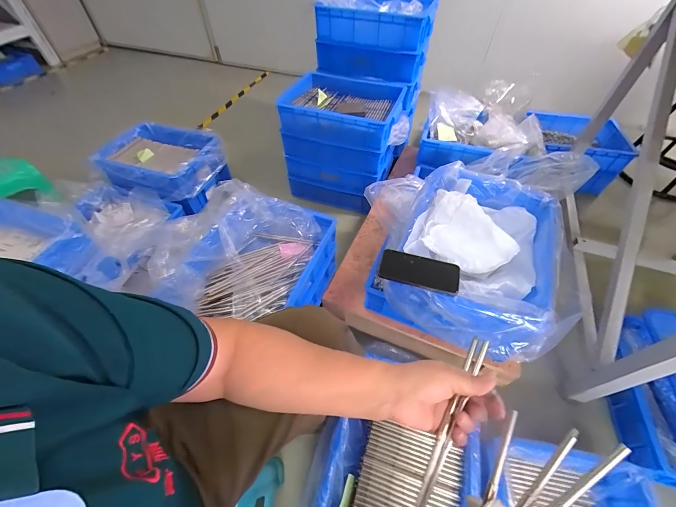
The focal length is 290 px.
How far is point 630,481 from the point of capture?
2.057 ft

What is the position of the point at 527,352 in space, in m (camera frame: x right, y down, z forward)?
(0.362, 0.189, 0.559)

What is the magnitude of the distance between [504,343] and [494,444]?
0.358 metres

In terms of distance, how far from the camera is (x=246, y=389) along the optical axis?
344 mm

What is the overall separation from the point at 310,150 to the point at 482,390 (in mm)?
998

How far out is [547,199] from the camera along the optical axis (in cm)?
74.1

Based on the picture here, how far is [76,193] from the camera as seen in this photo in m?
1.216

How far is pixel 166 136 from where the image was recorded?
135.7 cm

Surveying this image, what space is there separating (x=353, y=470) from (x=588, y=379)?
62.2 cm

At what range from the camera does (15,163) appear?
1248mm

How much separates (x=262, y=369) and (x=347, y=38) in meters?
1.158

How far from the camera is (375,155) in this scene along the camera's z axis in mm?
1028

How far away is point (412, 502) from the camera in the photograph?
0.628 metres

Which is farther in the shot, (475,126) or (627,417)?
(475,126)

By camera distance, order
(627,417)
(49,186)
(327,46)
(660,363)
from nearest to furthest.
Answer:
1. (660,363)
2. (627,417)
3. (327,46)
4. (49,186)

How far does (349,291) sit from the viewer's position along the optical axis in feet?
2.944

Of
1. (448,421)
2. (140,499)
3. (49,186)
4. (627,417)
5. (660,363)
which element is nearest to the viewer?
(140,499)

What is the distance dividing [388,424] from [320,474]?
0.613 feet

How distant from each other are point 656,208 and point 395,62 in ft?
4.780

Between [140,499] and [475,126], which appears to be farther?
[475,126]

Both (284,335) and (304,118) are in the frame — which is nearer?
(284,335)

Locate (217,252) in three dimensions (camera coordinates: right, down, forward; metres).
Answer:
(-0.301, -0.002, 0.735)

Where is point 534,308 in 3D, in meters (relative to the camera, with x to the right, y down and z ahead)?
(0.372, 0.105, 0.555)
